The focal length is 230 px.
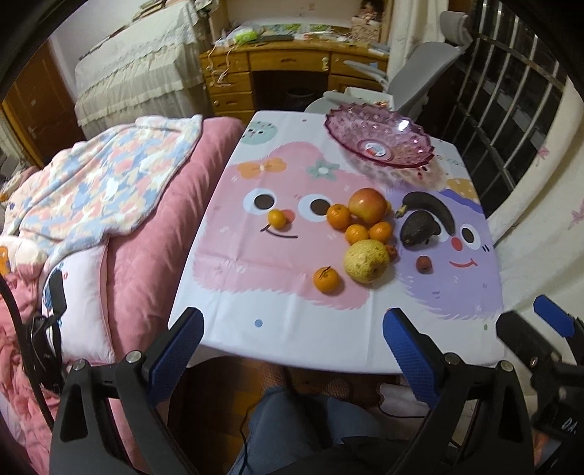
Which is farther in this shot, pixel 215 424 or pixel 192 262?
pixel 215 424

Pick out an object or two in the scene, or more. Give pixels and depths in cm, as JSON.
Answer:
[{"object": "cartoon-print tablecloth", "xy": [233, 329], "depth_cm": 32.8}]

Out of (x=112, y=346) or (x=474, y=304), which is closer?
(x=474, y=304)

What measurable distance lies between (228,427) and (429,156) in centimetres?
125.6

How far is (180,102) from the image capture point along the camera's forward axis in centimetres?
118.3

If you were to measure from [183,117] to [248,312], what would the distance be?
1.593 m

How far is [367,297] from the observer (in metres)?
0.342

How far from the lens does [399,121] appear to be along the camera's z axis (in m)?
0.492

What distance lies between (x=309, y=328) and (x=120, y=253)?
59.5 centimetres

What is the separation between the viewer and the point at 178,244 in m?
0.598

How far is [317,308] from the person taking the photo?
1.110ft

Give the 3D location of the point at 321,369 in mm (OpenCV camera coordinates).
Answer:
(45, 180, 297)

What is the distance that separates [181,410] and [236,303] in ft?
3.032

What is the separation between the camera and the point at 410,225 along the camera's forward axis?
0.355 metres

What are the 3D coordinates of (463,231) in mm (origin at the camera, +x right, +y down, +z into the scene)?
(381, -36, 390)

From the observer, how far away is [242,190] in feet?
1.483

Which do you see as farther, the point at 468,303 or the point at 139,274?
the point at 139,274

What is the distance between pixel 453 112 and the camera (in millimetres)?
678
